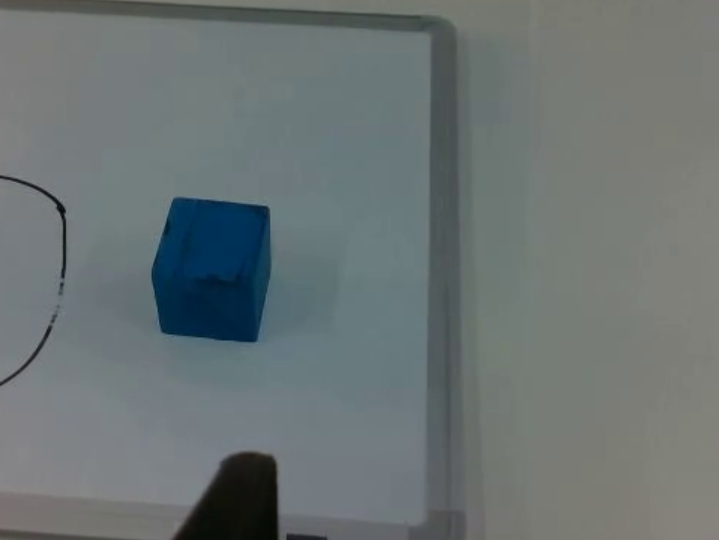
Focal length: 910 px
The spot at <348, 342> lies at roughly 46 centimetres from the camera.
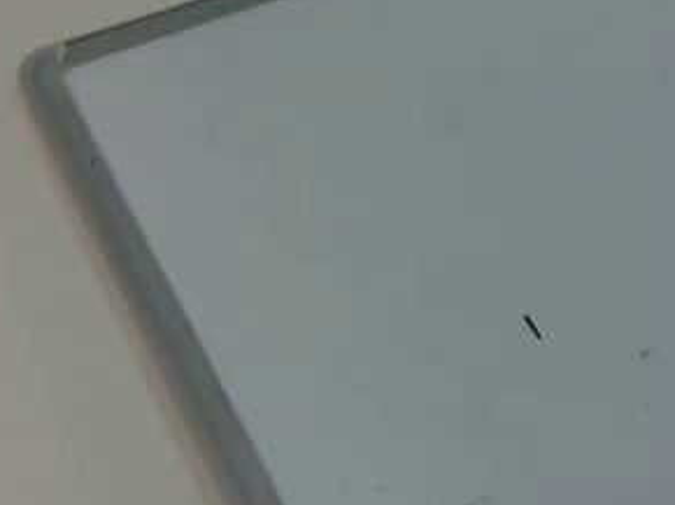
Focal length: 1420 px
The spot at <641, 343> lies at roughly 49 centimetres from the camera.
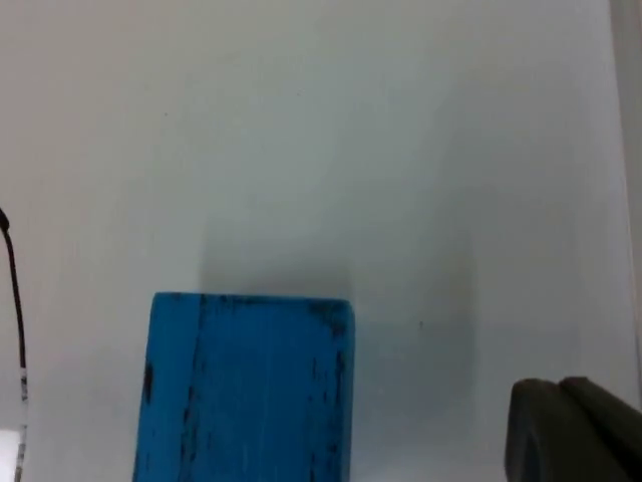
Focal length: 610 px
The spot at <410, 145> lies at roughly 21 centimetres from the camera.
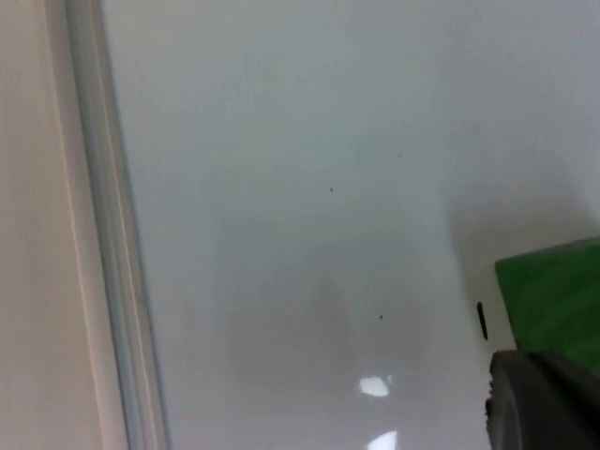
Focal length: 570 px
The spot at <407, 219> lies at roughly 20 centimetres from the camera.
